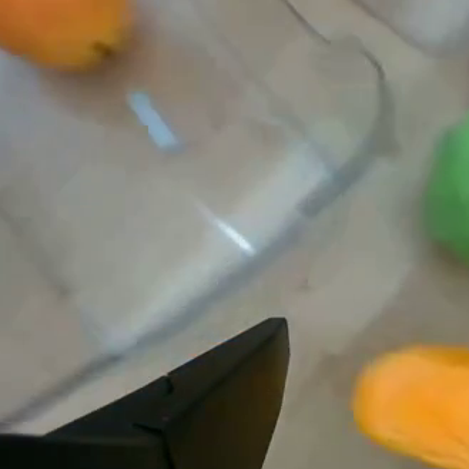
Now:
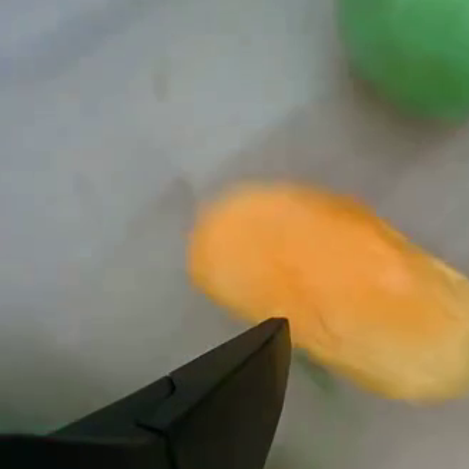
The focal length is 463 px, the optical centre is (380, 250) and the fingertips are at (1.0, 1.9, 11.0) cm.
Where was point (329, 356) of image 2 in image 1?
out of view
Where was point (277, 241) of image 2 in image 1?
[418, 391]
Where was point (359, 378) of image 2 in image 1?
out of view
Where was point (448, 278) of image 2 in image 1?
out of view
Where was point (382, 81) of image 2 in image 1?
[465, 258]
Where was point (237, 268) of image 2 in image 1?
[390, 416]
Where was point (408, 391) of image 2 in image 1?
out of view
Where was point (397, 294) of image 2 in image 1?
out of view
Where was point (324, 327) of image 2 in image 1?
out of view
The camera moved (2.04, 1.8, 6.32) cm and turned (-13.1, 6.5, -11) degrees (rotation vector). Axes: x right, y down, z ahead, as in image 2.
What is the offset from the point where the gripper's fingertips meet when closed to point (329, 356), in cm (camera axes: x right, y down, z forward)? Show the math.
Match in image 1: out of view, so can't triangulate
Depth by eye: about 16.6 cm
Right of the camera = (x - centre x) * depth / focal length = (329 - 380) * 16.6 / 463 = -1.8 cm
Down from the camera = (y - centre y) * depth / focal length = (356 - 250) * 16.6 / 463 = 3.8 cm
From the fingertips = (right, down, depth) - fingertips = (-1.8, 3.8, 16.6) - (1.0, 1.9, 11.0) = (-2.8, 1.9, 5.6) cm
Between the fingers? no
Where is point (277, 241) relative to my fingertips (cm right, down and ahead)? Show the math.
Match in image 1: (418, 391)
Lens distortion: small
With the camera's turn undone = (418, 391) rotated by (13.1, -6.5, 11) degrees = (348, 281)
Disparity in x = 348 - 277 = 71 px
Pixels from centre = 348 - 380 = -32 px
Depth = (focal length * move right - pixels from centre * move ahead) / disparity = (463 * 2.04 - (-32) * 6.32) / 71 = (944.52 - (-202.24)) / 71 = 1146.76 / 71 = 16.2 cm
Right of the camera = (x - centre x) * depth / focal length = (277 - 380) * 16.2 / 463 = -3.6 cm
Down from the camera = (y - centre y) * depth / focal length = (241 - 250) * 16.2 / 463 = -0.3 cm
From the fingertips = (right, down, depth) - fingertips = (-3.6, -0.3, 16.2) - (1.0, 1.9, 11.0) = (-4.6, -2.2, 5.2) cm
Between the fingers? no
